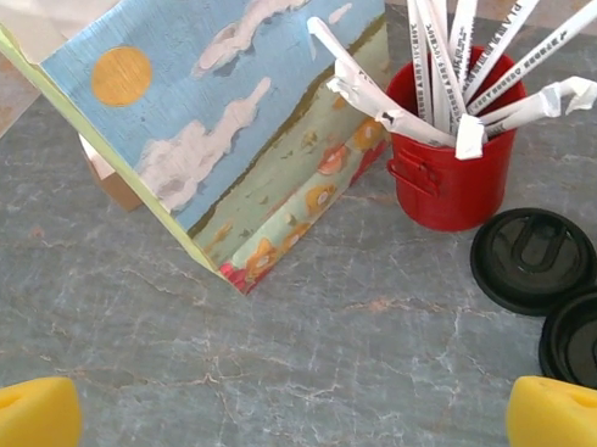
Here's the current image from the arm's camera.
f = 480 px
Input: Is the black lid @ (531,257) lost if only the left half of the frame is kept?
Output: yes
Input: Would a person facing the camera need to reach to their left to get the black lid?
Output: yes
Input: Is a rightward sweep from the image centre the one that risks meeting the red straw cup?
Output: yes
Input: Should a rope on the red straw cup be pulled rightwards to centre it in the frame?
Output: no
